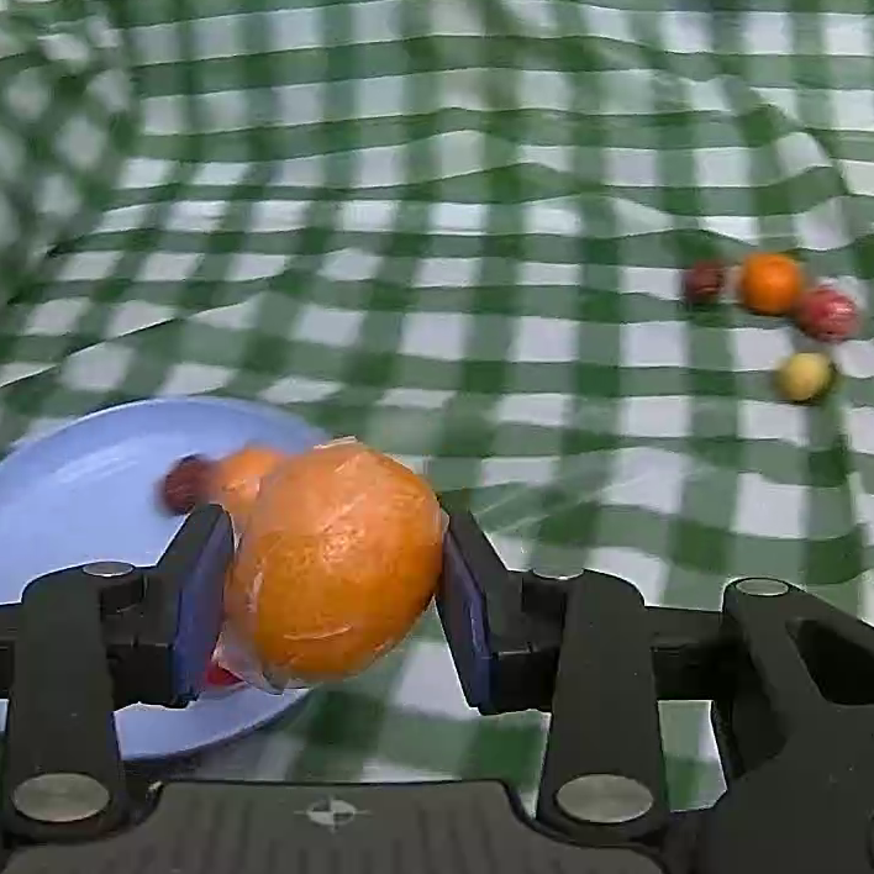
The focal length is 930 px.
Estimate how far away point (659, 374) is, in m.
0.461
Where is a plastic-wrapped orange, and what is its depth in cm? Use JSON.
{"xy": [338, 570], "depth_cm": 12.2}
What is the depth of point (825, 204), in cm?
52.3
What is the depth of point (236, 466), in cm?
40.0
